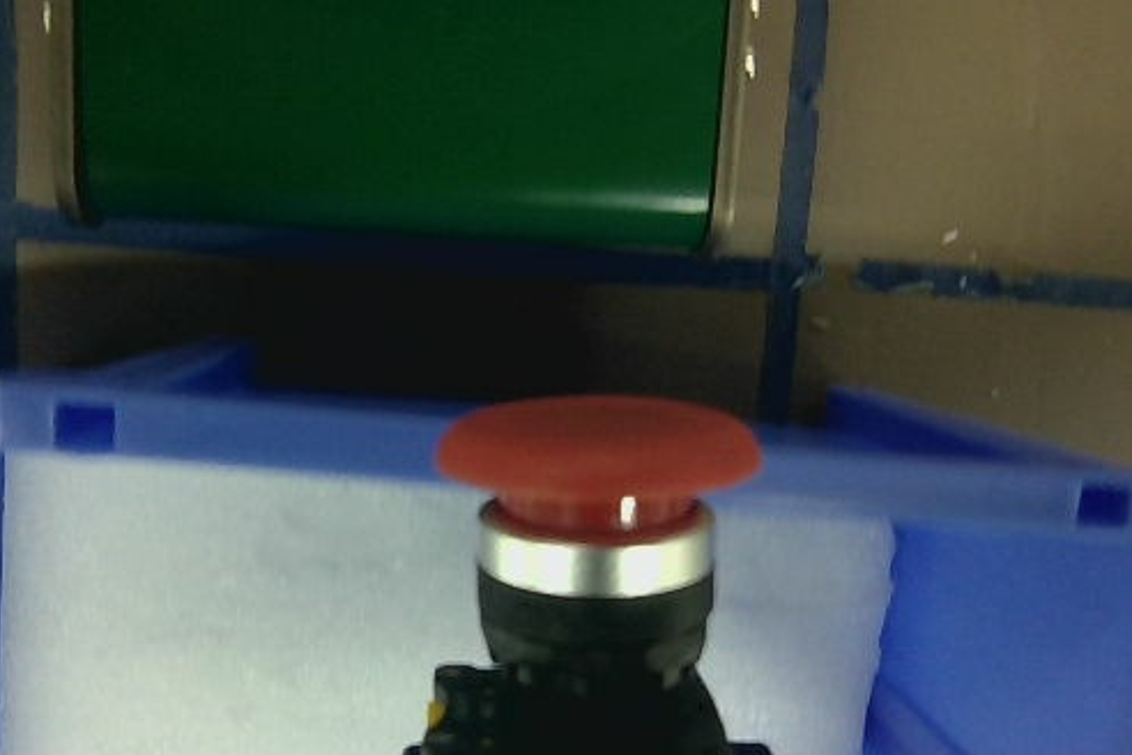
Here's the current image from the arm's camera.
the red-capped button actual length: 41 mm
